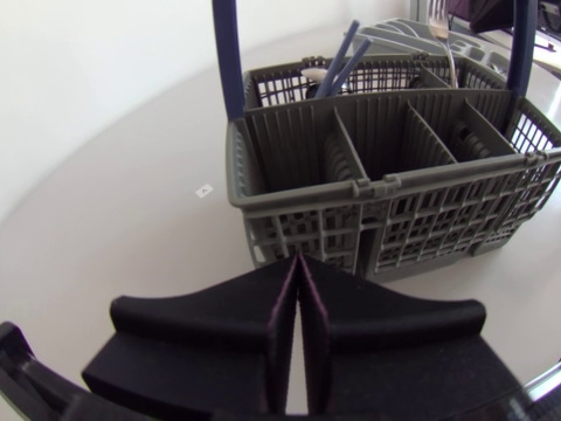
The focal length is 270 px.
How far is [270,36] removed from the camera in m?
0.643

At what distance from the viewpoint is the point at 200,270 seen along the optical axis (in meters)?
0.224

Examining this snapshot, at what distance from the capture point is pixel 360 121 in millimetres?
182

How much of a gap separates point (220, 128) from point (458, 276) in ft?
1.153

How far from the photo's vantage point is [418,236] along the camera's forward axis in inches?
6.02

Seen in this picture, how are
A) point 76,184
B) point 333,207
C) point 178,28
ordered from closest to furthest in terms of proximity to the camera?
1. point 333,207
2. point 76,184
3. point 178,28

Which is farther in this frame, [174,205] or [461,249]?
[174,205]

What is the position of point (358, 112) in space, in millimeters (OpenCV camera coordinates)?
(56, -70, 176)

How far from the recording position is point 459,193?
13.2 centimetres

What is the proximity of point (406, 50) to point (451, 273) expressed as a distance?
41.7 centimetres

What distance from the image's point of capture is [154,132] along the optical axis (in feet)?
1.327

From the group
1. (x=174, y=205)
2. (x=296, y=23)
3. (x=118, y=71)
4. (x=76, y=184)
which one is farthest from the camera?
(x=296, y=23)

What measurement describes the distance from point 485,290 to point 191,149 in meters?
0.377

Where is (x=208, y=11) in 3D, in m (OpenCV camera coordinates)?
(-0.183, -0.470, 0.486)

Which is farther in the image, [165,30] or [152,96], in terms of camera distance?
[152,96]

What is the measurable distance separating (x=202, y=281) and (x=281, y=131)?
14.0cm

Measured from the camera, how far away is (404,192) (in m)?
0.117

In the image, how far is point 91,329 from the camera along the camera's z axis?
194 millimetres

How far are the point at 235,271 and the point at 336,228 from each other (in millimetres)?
114

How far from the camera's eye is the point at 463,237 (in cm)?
16.3

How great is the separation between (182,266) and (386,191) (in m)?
0.190

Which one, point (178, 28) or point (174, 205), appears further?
point (178, 28)

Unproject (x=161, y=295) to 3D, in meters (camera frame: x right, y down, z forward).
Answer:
(-0.106, 0.077, 0.212)
